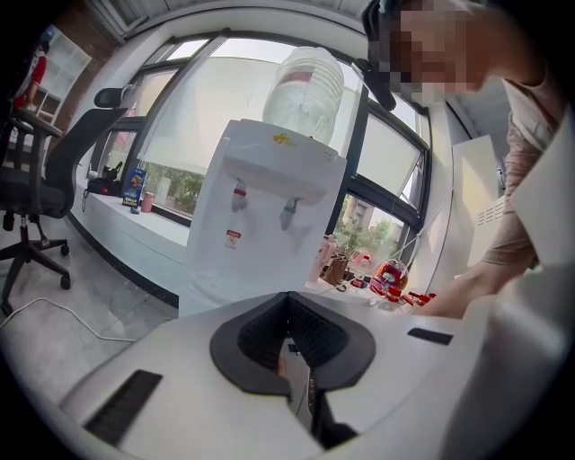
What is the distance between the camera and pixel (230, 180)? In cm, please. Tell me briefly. The depth of pixel (230, 180) is 26.9 cm.
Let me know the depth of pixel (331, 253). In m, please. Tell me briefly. The z-distance from the camera to pixel (331, 253) is 0.666 m.
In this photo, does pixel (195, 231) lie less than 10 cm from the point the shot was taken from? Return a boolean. false
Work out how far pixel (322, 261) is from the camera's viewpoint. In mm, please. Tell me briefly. From the lens, pixel (322, 261) is about 683 mm away.
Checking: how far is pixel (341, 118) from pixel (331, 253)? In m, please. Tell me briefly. Taking depth into account, pixel (341, 118) and pixel (331, 253) are 1.052 m apart.
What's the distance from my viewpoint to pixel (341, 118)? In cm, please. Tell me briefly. The distance between the lens and pixel (341, 118) is 86.1 cm.
